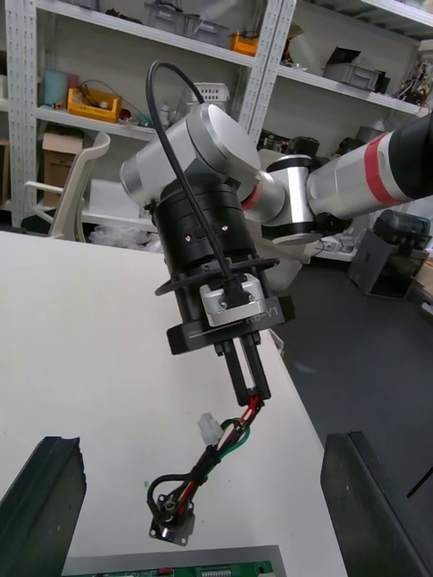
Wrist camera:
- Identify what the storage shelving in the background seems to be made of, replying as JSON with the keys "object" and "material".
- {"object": "storage shelving", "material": "metal"}
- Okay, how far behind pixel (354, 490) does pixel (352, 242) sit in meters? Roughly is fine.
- About 3.5 meters.
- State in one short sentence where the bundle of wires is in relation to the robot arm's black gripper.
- The bundle of wires hangs below the black gripper, held between its fingers.
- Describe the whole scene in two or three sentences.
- A silver and black robot arm with red bands reaches over a white table, its gripper holding a bundle of coloured wires with a white connector and a small metal part at the end. The edge of a green circuit board is visible at the bottom, between two dark gripper fingers. Behind the table are a pale chair and shelves loaded with bins, boxes and equipment.
